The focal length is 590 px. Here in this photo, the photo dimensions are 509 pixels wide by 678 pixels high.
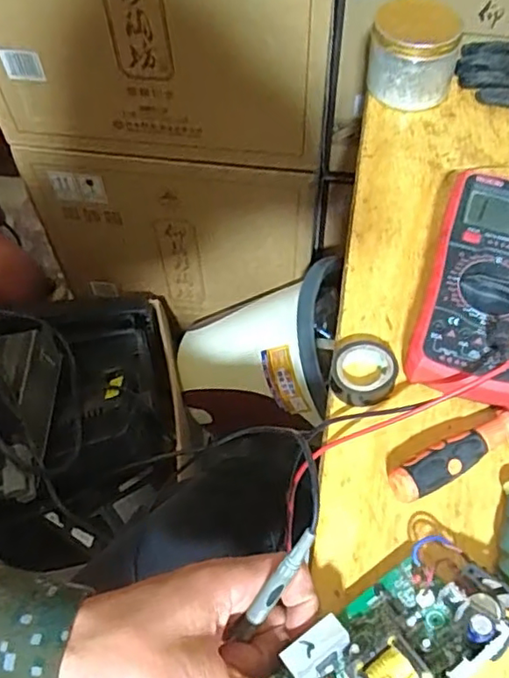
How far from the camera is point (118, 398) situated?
0.781 metres

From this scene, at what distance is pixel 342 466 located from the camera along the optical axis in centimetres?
39.2

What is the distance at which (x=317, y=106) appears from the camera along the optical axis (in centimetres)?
68.2

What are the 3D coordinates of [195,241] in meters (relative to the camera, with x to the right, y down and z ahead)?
(-0.080, -0.133, 0.871)

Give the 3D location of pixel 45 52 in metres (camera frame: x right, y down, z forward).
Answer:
(-0.213, -0.291, 0.671)

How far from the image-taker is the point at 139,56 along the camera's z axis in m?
0.657

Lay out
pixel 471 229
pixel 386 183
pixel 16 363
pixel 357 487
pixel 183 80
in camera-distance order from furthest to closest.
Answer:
pixel 16 363 → pixel 183 80 → pixel 386 183 → pixel 471 229 → pixel 357 487

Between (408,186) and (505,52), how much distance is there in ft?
0.633

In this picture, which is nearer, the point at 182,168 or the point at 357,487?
the point at 357,487

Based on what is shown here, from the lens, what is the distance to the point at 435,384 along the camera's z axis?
40.1cm

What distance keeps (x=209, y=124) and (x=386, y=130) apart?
22.5cm

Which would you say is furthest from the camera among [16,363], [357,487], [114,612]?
[16,363]

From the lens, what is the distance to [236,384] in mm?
844

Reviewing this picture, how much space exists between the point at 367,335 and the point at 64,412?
48.1 centimetres

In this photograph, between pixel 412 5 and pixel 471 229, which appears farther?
pixel 412 5

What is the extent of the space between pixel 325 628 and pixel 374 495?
0.340 ft

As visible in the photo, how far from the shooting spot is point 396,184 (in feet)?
1.787

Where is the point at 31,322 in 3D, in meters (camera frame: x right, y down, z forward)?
(-0.288, -0.016, 0.804)

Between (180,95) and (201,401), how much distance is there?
41.7 centimetres

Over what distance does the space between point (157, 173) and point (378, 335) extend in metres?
0.442

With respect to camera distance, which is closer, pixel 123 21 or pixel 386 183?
pixel 386 183

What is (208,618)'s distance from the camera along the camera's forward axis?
279 mm

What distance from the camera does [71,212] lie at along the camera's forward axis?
0.858 m
